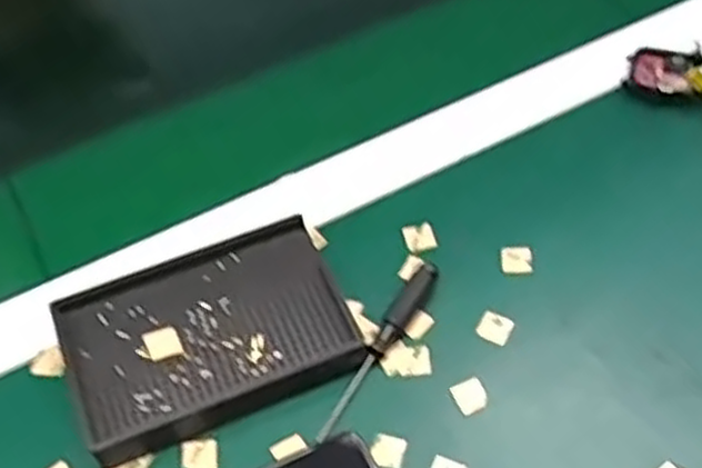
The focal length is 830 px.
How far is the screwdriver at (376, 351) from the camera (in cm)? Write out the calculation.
Opposite edges: (433, 266), (314, 442)
Actual span across the line of sight ≈ 10.7 cm
Span in the image = √((433 − 314)² + (442 − 266)²) = 212 px
Depth = focal length × actual span / span in the image = 830 × 10.7 / 212 = 41.9 cm
